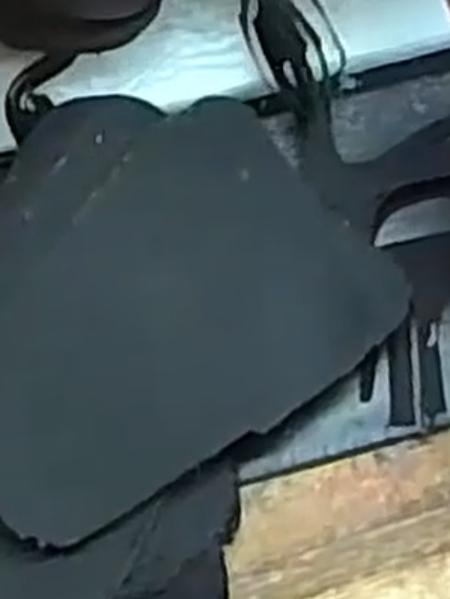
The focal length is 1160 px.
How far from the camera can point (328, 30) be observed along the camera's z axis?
420mm

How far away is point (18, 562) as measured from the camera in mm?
400

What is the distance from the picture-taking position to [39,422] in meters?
0.402

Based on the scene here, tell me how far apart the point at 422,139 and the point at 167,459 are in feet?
0.524

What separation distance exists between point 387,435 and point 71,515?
0.118m

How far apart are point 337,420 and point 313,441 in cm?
1.2

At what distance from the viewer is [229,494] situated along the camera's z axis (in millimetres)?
422

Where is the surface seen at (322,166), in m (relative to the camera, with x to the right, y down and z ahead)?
(0.037, -0.050, 0.437)

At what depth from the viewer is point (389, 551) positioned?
1.400ft

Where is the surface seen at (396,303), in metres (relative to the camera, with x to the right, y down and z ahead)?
(0.061, 0.001, 0.413)

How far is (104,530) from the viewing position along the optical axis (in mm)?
398

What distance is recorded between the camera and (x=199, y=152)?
0.407 meters

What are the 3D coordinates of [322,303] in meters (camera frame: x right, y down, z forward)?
(0.034, 0.001, 0.409)

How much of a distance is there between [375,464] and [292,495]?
3.3 cm

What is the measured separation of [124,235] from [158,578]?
0.383ft

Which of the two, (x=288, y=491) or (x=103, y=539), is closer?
(x=103, y=539)

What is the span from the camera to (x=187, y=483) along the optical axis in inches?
16.12

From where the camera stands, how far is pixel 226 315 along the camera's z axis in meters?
0.406

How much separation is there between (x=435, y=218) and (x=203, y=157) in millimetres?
106
